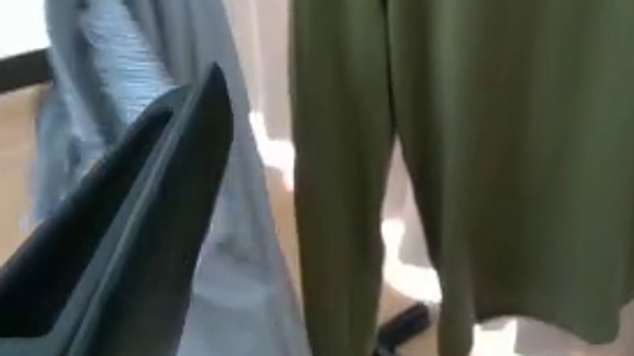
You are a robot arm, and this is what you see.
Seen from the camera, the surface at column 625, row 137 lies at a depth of 55.7 centimeters.
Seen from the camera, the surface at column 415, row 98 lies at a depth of 60.0 centimeters.
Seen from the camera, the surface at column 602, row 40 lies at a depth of 53.1 centimeters.
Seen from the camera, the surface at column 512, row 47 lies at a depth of 55.6 centimeters.
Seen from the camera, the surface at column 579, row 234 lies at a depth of 63.5 centimeters.
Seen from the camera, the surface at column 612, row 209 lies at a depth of 59.9 centimeters.
